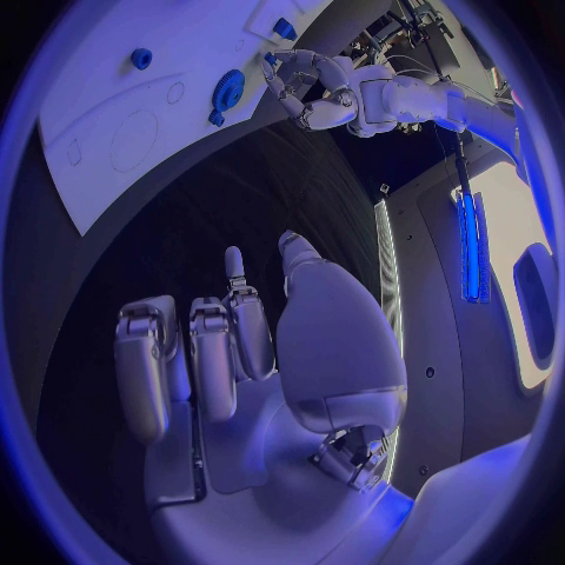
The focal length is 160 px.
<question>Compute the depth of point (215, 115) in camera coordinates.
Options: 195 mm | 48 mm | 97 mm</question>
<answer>195 mm</answer>
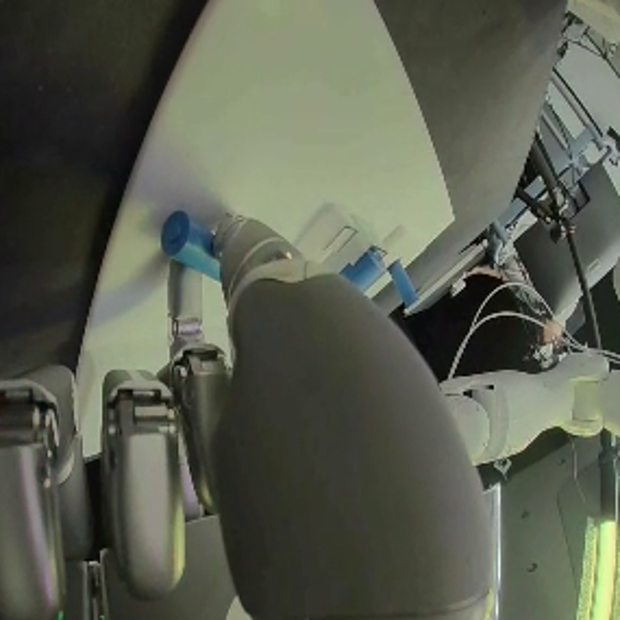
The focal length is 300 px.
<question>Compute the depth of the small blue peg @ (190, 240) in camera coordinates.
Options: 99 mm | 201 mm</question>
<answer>99 mm</answer>
